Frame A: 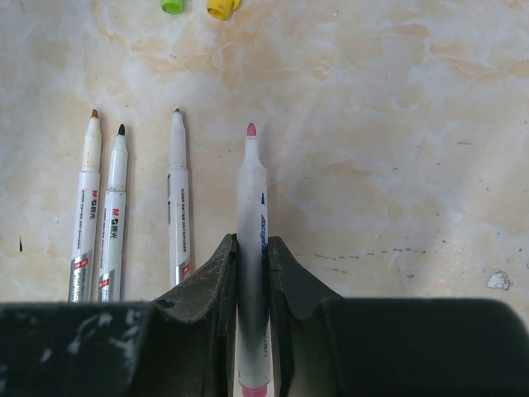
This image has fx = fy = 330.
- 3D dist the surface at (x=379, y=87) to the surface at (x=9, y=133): 204 mm
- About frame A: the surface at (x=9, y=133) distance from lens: 186 mm
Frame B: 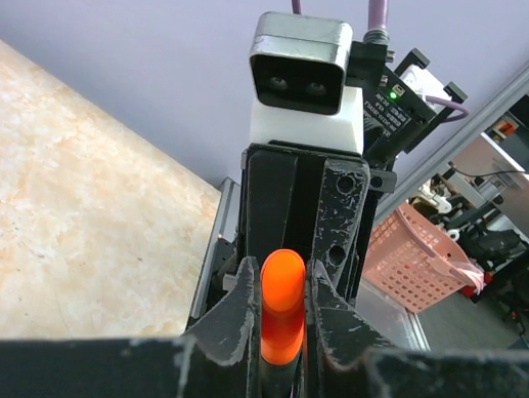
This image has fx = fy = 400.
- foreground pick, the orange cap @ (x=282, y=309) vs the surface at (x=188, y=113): the orange cap @ (x=282, y=309)
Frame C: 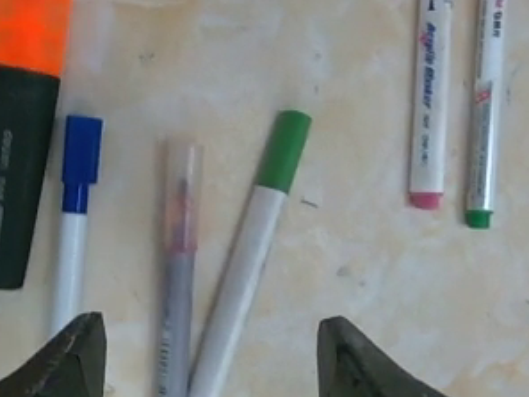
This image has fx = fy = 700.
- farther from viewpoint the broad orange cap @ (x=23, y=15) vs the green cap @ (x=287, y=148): the green cap
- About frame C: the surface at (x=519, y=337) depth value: 309 mm
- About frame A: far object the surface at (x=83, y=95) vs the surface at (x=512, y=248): the surface at (x=83, y=95)
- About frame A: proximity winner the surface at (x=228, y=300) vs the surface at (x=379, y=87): the surface at (x=228, y=300)
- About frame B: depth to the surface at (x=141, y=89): 755 mm
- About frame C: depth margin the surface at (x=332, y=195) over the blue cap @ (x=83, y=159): 45 mm
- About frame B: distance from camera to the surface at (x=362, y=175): 180 mm
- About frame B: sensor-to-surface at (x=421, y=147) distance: 783 mm
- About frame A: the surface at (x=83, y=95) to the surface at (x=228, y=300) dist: 150 mm
